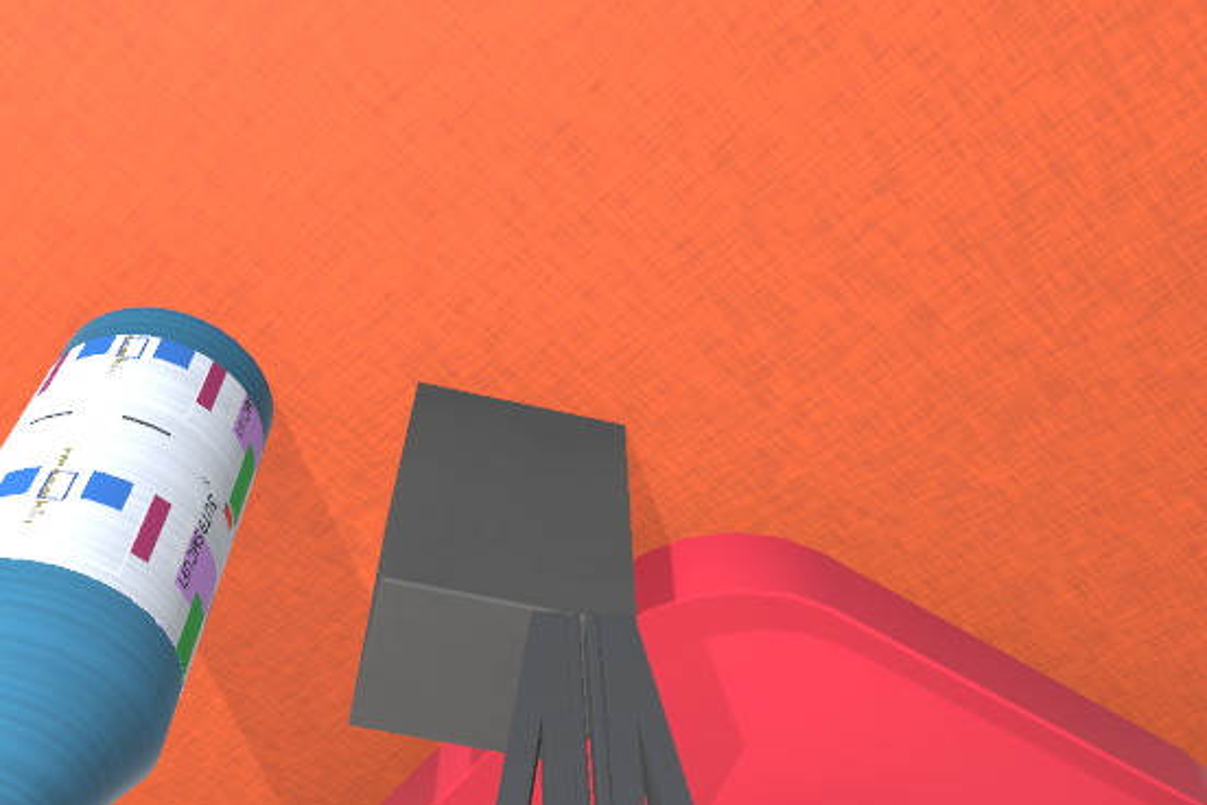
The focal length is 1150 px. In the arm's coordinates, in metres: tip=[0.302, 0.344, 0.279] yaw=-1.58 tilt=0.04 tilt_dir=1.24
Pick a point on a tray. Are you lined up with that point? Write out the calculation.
Tray: at (834, 751)
Going straight down, the gripper lands at: (576, 7)
Offset right in the image ≈ 0.116 m
Offset up in the image ≈ -0.281 m
Image right, in the arm's axes = (cos(yaw), sin(yaw)) = (cos(-1.58), sin(-1.58)) = (-0.009, -1.000)
Image up, in the arm's axes = (-sin(yaw), cos(yaw)) = (1.000, -0.009)
Move = offset right × image right + offset up × image up = 0.116 × (-0.009, -1.000) + (-0.281) × (1.000, -0.009) = (-0.282, -0.113) m
Goal = tip + move = (0.302, 0.344) + (-0.282, -0.113) = (0.020, 0.231) m
Length of the move = √((-0.282)² + (-0.113)²) = 0.304 m
Lined up (within 0.02 m)? 0.304 ≥ 0.02, so no
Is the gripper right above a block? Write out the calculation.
Block: at (488, 561)
Going straight down, the gripper lands at: (576, 7)
Offset right in the image ≈ -0.017 m
Offset up in the image ≈ -0.120 m
Image right, in the arm's axes = (cos(yaw), sin(yaw)) = (cos(-1.58), sin(-1.58)) = (-0.009, -1.000)
Image up, in the arm's axes = (-sin(yaw), cos(yaw)) = (1.000, -0.009)
Move = offset right × image right + offset up × image up = -0.017 × (-0.009, -1.000) + (-0.120) × (1.000, -0.009) = (-0.120, 0.018) m
Goal = tip + move = (0.302, 0.344) + (-0.120, 0.018) = (0.182, 0.362) m
Length of the move = √((-0.120)² + 0.018²) = 0.121 m
Lined up (within 0.02 m)? 0.121 ≥ 0.02, so no
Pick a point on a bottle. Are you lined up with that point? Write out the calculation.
Bottle: at (57, 615)
Going straight down, the gripper lands at: (576, 7)
Offset right in the image ≈ -0.107 m
Offset up in the image ≈ -0.096 m
Image right, in the arm's axes = (cos(yaw), sin(yaw)) = (cos(-1.58), sin(-1.58)) = (-0.009, -1.000)
Image up, in the arm's axes = (-sin(yaw), cos(yaw)) = (1.000, -0.009)
Move = offset right × image right + offset up × image up = -0.107 × (-0.009, -1.000) + (-0.096) × (1.000, -0.009) = (-0.095, 0.108) m
Goal = tip + move = (0.302, 0.344) + (-0.095, 0.108) = (0.207, 0.452) m
Length of the move = √((-0.095)² + 0.108²) = 0.144 m
Lined up (within 0.02 m)? 0.144 ≥ 0.02, so no
